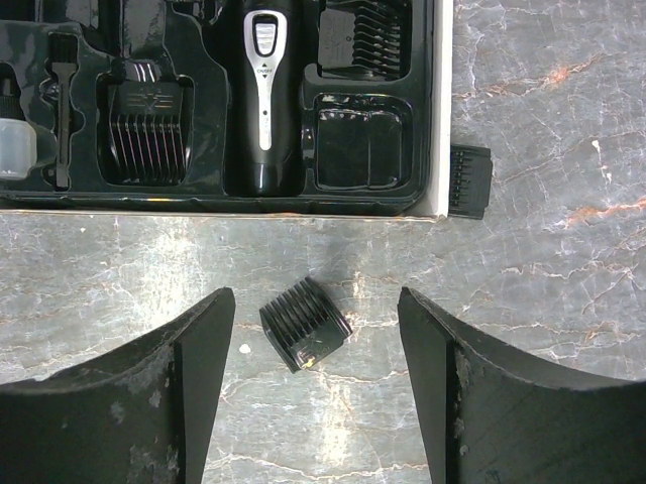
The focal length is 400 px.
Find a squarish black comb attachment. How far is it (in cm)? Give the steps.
Pixel: (306, 336)
Edges: (281, 292), (326, 356)
Size in the image = √((326 - 281)² + (356 - 292)²) = 78 px
Real size ≈ 5.2 cm
Depth = focal length × real size / size in the image = 400 × 5.2 / 78 = 26.7 cm
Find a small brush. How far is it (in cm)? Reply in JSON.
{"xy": [63, 111], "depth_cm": 21.3}
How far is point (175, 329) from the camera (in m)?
0.10
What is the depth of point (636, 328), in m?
0.28
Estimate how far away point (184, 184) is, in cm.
21.6
